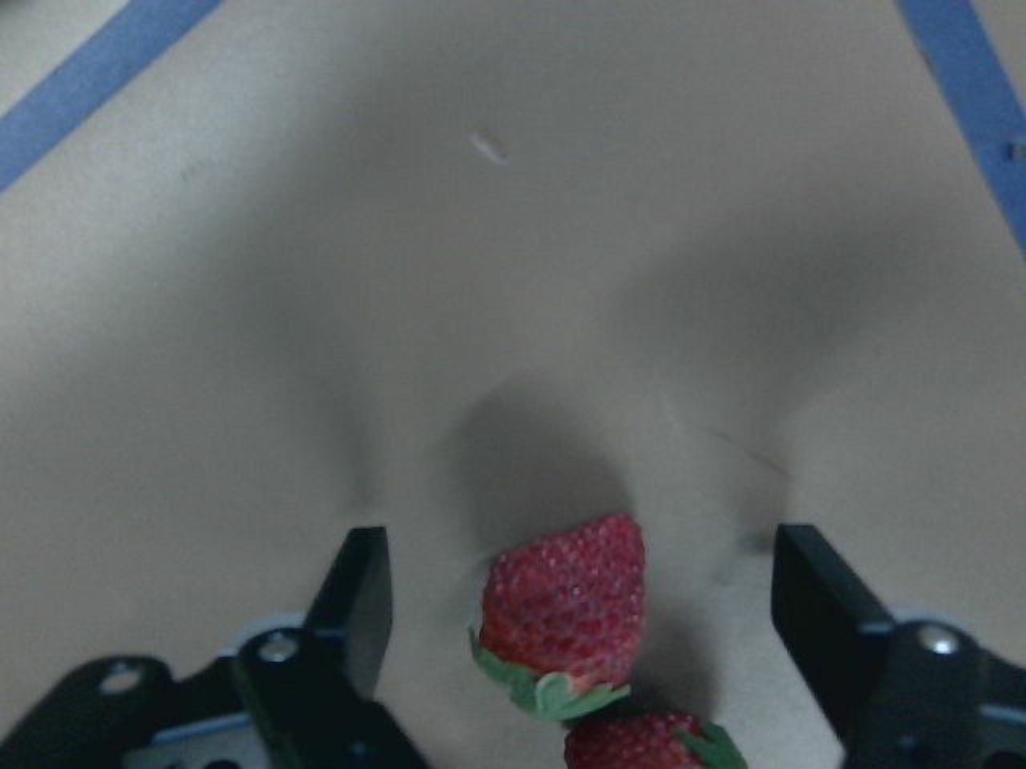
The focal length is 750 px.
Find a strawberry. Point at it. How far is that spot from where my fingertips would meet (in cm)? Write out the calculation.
Where the fingertips would meet: at (580, 563), depth ≈ 15.9 cm
Strawberry: at (565, 593), depth ≈ 13.4 cm
Forward = object depth - fingertip depth = 13.4 - 15.9 = -2.5 cm
Right of the fingertips ≈ -0.4 cm
Down from the fingertips ≈ -0.1 cm
Straight-line distance = √(forward² + right² + down²) = √((-2.5)² + (-0.4)² + (-0.1)²) = 2.5 cm
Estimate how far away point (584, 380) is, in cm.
14.4
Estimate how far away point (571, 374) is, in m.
0.144
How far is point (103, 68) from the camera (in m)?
0.135
